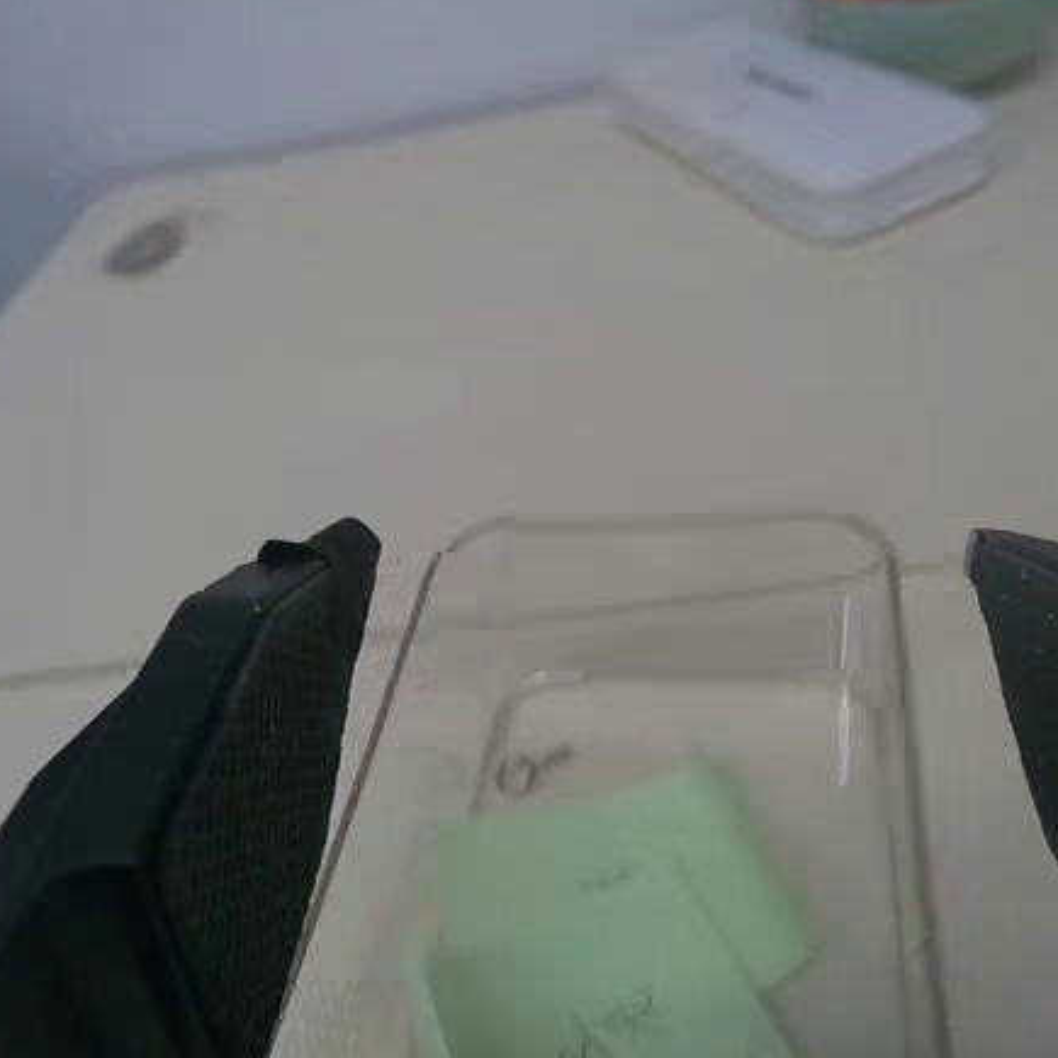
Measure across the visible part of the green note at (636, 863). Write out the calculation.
True size ~ 7.6 cm
Endpoints: (441, 839), (779, 881)
Size in pixels = sqrt((779 - 441)**2 + (881 - 839)**2) = 341 px
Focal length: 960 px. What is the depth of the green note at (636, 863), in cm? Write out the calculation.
Depth = focal length * true size / size in pixels = 960 * 7.6 / 341 = 21.4 cm
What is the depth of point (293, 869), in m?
0.077
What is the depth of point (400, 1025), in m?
0.198
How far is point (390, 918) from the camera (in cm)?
21.7
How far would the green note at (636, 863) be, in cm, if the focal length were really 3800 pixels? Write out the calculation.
Depth = focal length * true size / size in pixels = 3800 * 7.6 / 341 = 84.7 cm
